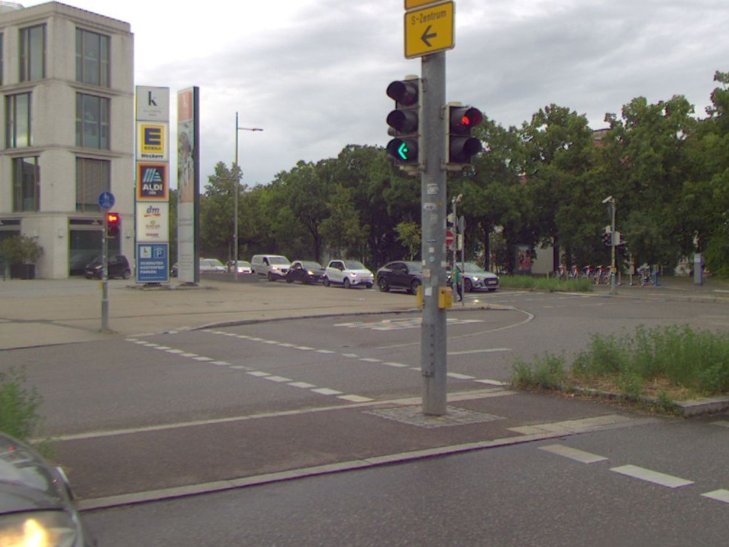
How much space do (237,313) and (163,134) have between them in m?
18.9

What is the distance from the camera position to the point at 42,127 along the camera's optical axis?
44.8 m

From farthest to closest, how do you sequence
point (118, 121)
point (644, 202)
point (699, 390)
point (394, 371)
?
point (644, 202), point (118, 121), point (394, 371), point (699, 390)

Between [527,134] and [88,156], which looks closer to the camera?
[88,156]

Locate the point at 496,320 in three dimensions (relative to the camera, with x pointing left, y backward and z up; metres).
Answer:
(-3.29, -19.18, -1.12)

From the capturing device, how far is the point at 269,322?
62.2ft

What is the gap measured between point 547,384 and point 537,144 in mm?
64424

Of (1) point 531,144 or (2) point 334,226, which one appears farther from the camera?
(1) point 531,144

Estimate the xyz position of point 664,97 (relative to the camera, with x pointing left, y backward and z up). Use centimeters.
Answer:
(-2081, -5325, 1183)

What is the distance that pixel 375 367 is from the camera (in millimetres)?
10953

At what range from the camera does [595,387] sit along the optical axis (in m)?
8.55

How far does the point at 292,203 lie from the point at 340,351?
5899cm

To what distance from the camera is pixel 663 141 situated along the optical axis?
52.0m

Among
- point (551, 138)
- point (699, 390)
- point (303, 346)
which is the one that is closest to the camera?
point (699, 390)

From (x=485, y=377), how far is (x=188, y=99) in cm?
2989

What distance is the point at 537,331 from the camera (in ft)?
53.6

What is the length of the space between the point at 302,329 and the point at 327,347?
3.59 meters

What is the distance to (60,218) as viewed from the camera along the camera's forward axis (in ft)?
149

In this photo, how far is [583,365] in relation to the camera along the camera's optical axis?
30.0 ft

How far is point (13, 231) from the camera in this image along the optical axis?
44329mm

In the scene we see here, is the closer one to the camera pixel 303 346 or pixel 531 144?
pixel 303 346

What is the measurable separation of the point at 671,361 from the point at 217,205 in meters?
42.9

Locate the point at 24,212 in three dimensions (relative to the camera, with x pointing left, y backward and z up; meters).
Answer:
(21.35, -45.83, 3.69)
